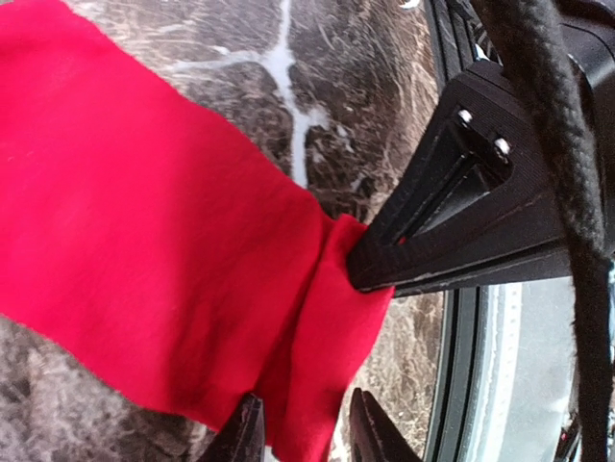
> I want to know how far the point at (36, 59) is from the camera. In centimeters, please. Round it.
around 6 cm
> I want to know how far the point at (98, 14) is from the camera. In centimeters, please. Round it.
around 8 cm
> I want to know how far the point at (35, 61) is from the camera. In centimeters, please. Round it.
around 6 cm
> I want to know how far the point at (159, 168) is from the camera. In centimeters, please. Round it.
around 8 cm
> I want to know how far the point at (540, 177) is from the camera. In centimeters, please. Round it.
around 6 cm
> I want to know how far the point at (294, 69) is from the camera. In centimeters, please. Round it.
around 12 cm
